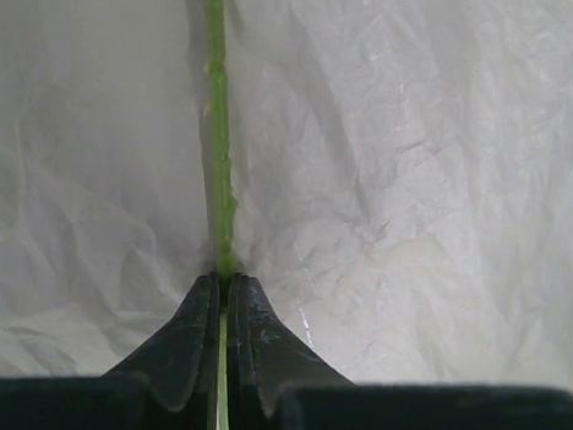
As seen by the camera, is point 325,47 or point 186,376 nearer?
point 186,376

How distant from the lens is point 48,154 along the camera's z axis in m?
0.126

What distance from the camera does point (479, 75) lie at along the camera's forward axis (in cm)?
14.1

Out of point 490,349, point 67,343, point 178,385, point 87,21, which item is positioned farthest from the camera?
point 490,349

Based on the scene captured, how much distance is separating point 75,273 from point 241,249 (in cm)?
4.5

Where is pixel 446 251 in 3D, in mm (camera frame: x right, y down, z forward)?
(46, 11, 156)

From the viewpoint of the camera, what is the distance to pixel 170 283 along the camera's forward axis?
5.63 inches

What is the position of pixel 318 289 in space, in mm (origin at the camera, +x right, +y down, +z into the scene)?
(9, 22, 153)

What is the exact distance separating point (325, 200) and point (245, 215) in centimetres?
2.2

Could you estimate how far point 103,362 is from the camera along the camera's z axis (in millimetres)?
145

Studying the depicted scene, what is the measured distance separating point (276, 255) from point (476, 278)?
0.062 metres

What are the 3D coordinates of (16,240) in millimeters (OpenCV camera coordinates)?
(-70, 7, 131)

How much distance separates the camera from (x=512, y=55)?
141 mm

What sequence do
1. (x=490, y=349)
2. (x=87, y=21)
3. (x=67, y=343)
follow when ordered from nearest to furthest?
(x=87, y=21) → (x=67, y=343) → (x=490, y=349)

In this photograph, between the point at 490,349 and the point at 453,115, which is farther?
the point at 490,349

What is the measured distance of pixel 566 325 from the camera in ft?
0.571

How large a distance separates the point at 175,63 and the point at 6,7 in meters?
0.040

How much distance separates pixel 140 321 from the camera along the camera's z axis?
0.144 metres

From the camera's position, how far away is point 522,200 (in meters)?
0.155

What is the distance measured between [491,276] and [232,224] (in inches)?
3.14

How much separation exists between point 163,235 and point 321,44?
6.3 centimetres

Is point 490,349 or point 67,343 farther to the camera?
point 490,349

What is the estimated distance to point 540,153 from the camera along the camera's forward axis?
15.2 cm
